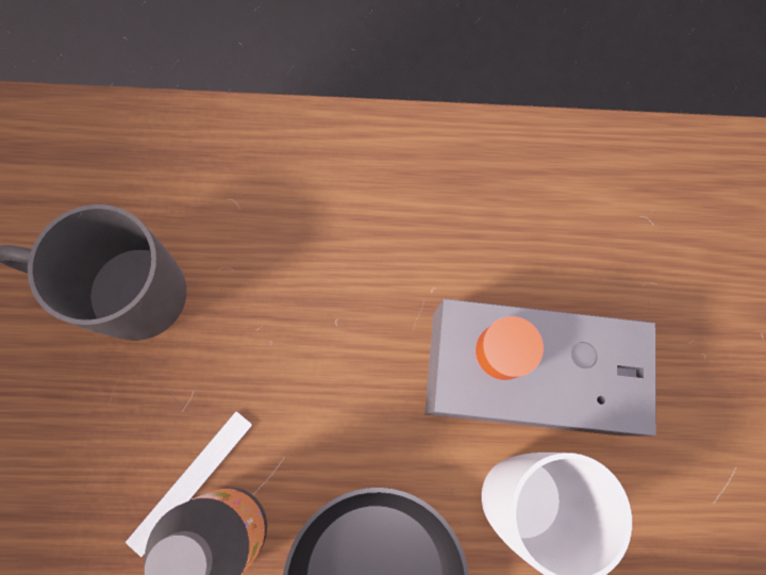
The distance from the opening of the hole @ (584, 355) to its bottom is 0.3 cm.
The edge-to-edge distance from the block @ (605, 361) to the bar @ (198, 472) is 12.6 cm.
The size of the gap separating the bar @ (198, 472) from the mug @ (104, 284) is 8.2 cm.
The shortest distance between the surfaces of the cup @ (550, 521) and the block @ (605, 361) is 1.8 cm.
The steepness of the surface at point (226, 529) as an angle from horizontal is 59°.
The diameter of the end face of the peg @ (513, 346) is 3.8 cm.
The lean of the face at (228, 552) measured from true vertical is 31°.
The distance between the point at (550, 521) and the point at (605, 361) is 12.3 cm.
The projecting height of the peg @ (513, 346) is 2.5 cm.
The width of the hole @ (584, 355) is 1.8 cm.
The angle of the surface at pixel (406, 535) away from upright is 90°.
